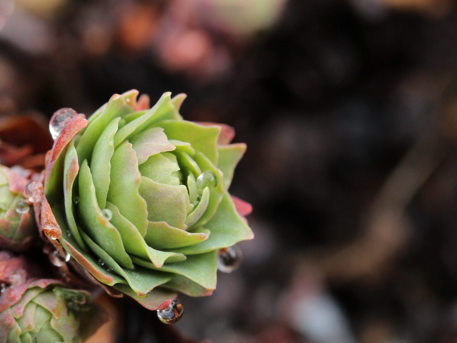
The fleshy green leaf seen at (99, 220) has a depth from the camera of 53 mm.
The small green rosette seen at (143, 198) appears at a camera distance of 54 mm.
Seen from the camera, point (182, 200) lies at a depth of 54 mm.
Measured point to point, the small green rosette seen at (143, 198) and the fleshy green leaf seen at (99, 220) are 4 mm apart.
